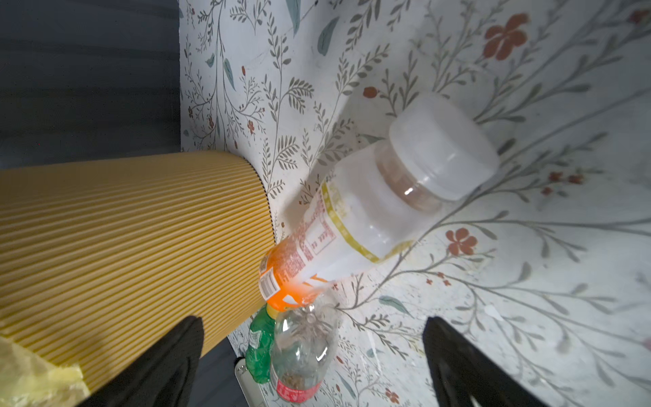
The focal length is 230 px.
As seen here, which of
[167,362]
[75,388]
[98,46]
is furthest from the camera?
[98,46]

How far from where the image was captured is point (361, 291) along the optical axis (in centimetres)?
19.6

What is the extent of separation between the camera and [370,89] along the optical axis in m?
0.140

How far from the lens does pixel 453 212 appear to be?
12.4 cm

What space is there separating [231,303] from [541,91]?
0.921 ft

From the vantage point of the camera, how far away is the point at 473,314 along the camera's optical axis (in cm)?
13.2

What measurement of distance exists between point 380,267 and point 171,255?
17.3cm

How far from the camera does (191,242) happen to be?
20.5cm

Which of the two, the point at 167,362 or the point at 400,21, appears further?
the point at 400,21

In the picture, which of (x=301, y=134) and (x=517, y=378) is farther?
(x=301, y=134)

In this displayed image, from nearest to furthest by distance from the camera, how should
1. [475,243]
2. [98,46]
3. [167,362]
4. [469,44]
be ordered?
[167,362] < [469,44] < [475,243] < [98,46]

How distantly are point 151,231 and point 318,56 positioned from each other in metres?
0.184

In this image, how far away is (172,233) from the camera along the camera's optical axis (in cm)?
19.6

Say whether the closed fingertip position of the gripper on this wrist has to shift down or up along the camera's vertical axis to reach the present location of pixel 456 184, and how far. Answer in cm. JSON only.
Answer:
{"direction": "up", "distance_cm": 5.5}

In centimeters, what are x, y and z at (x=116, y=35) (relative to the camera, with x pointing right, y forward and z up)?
(-26.2, 30.3, 20.4)

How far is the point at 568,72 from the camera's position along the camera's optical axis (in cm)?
8.3

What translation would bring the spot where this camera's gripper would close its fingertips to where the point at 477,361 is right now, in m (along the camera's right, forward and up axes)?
(0.050, -0.027, 0.005)

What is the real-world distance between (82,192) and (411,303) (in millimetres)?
261

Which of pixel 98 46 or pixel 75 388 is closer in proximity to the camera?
pixel 75 388

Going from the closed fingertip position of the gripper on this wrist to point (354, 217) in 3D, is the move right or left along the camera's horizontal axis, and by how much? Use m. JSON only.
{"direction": "right", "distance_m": 0.019}

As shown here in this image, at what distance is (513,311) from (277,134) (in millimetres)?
204

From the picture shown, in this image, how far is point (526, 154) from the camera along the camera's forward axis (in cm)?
9.7

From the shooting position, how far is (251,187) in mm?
256

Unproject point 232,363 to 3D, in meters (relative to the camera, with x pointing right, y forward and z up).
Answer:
(-0.242, 0.678, -0.460)

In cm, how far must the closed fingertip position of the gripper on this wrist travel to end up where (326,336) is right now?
12.7

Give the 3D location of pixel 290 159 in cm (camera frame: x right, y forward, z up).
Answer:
(-2.2, 21.5, 3.5)

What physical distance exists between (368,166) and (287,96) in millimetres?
127
